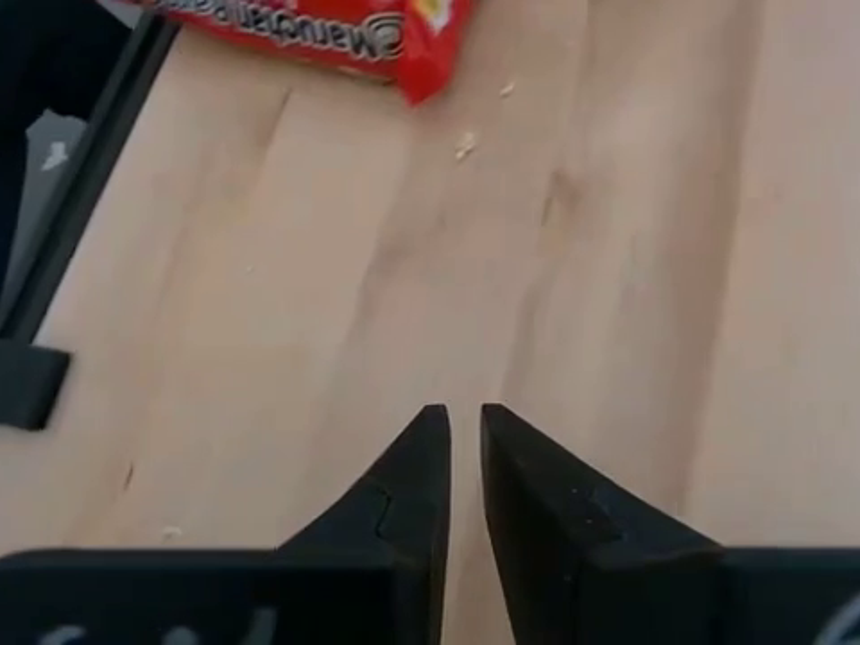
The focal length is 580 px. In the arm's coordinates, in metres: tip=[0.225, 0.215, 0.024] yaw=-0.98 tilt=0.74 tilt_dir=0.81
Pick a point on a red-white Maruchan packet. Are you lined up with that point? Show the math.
Red-white Maruchan packet: at (386, 38)
Spot straight below the gripper: (487, 454)
Gap right in the picture ≈ -0.023 m
Gap up in the picture ≈ 0.119 m
Picture right, in the arm's axes = (cos(yaw), sin(yaw)) = (cos(-0.98), sin(-0.98)) = (0.557, -0.830)
Picture up, in the arm's axes = (-sin(yaw), cos(yaw)) = (0.830, 0.557)
Move = gap right * picture right + gap up * picture up = -0.023 * (0.557, -0.830) + 0.119 * (0.830, 0.557) = (0.086, 0.085) m
New position = tip + move = (0.225, 0.215) + (0.086, 0.085) = (0.311, 0.300) m
Length of the move = sqrt(0.086^2 + 0.085^2) = 0.121 m
Lined up (within 0.02 m)? 0.121 >= 0.02, so no
